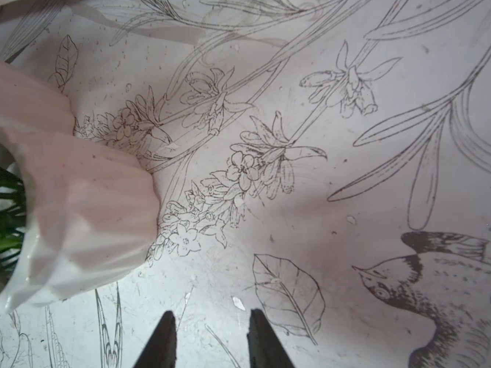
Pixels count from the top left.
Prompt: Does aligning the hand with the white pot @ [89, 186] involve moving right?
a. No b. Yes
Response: a.

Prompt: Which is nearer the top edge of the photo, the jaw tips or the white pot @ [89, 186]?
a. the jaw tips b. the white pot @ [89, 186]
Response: b.

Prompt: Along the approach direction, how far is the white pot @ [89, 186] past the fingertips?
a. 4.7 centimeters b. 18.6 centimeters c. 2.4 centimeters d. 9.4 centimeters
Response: a.

